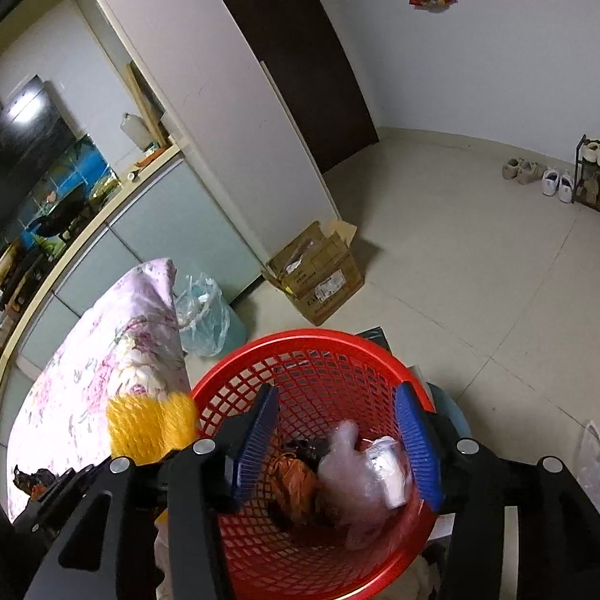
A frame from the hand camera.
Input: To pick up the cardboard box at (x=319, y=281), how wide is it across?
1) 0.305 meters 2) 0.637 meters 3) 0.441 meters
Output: 1
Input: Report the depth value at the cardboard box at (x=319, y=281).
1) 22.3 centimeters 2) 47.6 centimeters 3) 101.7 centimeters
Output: 3
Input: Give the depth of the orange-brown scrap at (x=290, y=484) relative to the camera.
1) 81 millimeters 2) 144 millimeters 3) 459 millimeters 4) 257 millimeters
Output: 4
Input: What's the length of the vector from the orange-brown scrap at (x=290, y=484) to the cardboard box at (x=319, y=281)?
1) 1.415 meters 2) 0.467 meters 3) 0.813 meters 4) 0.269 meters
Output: 3
